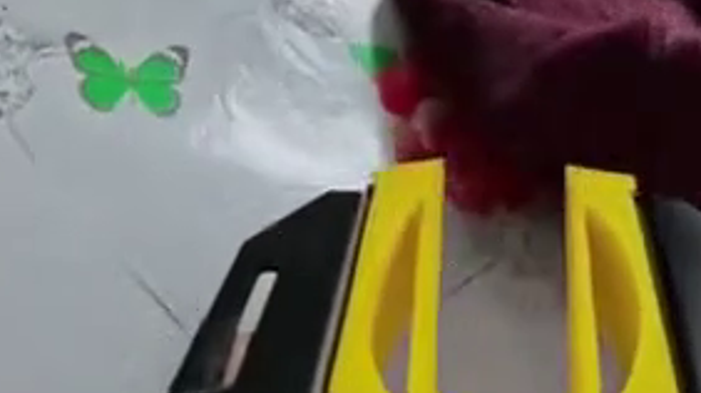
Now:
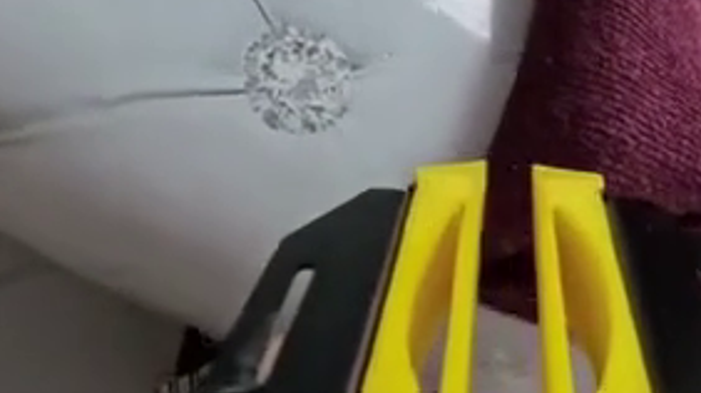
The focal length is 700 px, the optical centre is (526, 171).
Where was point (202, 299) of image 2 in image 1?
out of view
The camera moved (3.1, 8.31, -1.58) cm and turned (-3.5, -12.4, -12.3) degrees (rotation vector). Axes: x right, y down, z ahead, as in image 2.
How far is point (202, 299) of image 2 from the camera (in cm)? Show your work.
In image 1: out of view, so can't triangulate
Estimated depth ≈ 26.6 cm
